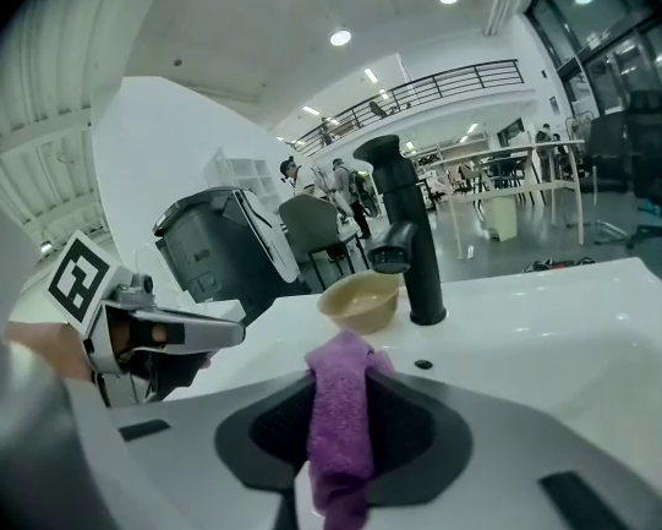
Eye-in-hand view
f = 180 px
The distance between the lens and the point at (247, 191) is 118.9 cm.
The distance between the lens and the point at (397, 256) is 10.6 cm.
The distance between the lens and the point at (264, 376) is 21.9 cm.
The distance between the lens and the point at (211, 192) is 88.6 cm.
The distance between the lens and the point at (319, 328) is 27.2 cm.
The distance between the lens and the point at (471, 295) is 19.0 cm.
